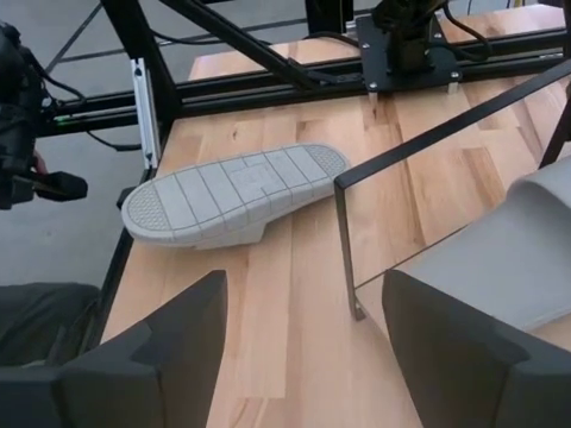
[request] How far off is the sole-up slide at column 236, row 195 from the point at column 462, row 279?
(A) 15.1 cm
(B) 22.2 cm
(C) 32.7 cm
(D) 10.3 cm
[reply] B
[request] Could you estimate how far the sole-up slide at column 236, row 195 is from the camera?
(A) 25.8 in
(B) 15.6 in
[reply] B
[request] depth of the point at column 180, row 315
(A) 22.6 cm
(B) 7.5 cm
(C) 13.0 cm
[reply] B
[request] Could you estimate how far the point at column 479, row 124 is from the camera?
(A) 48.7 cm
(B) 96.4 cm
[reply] A
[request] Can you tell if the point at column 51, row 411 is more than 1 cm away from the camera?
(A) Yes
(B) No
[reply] A
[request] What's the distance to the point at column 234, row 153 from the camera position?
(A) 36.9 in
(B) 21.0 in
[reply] B
